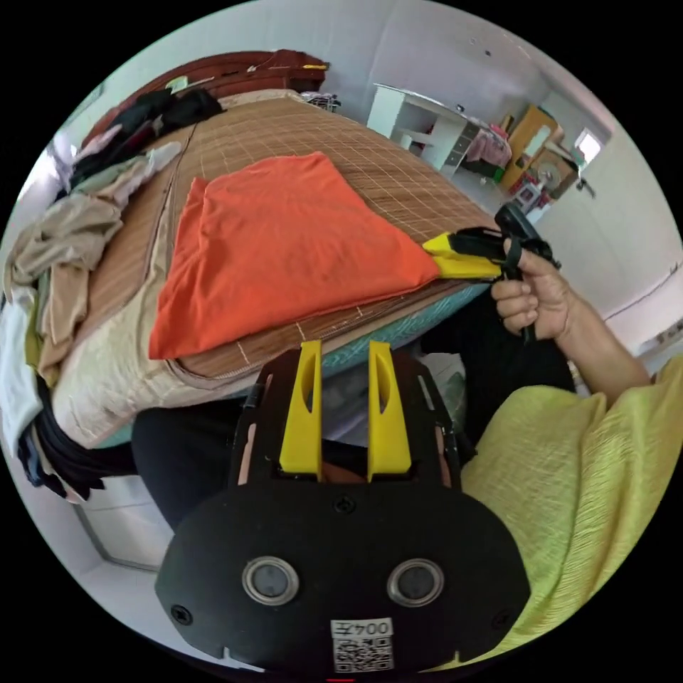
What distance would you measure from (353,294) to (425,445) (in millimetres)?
219

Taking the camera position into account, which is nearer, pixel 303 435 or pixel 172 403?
pixel 303 435

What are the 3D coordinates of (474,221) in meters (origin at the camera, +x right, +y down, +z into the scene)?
(0.390, -0.374, 0.451)

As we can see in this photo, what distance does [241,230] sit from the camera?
284mm

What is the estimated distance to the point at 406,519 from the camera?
4.2 centimetres

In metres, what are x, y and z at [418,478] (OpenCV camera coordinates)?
(0.025, 0.043, 0.056)

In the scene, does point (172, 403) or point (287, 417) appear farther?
point (172, 403)

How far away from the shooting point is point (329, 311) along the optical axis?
25.2cm

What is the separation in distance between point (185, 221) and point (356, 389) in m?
0.902

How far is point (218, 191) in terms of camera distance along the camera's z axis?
307 millimetres

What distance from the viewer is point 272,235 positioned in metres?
0.285

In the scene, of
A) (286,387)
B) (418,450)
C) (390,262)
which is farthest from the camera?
(390,262)

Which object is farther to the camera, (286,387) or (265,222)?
(265,222)

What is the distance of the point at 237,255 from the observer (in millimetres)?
259

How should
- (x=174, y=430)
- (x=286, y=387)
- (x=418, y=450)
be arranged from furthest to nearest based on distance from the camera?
(x=174, y=430), (x=286, y=387), (x=418, y=450)

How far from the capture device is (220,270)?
0.799ft

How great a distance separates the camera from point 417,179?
1.635ft

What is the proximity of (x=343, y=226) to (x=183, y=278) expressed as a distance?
0.895ft

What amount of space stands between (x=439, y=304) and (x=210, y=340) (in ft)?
1.205

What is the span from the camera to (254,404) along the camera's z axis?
79 mm

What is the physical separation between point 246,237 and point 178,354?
20.9cm

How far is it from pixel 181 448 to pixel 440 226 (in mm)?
618

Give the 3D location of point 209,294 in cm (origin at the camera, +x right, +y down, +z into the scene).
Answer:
(-17.7, -7.1, 22.7)
